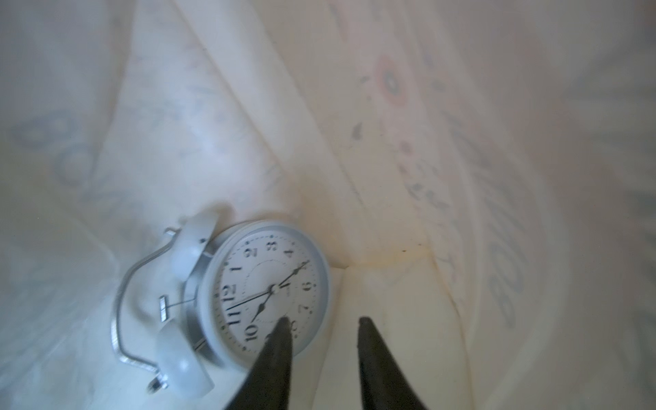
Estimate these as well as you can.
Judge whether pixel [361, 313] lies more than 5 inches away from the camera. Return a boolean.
True
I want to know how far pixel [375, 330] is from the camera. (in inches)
3.3
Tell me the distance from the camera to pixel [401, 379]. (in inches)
2.5
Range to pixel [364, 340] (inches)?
3.2
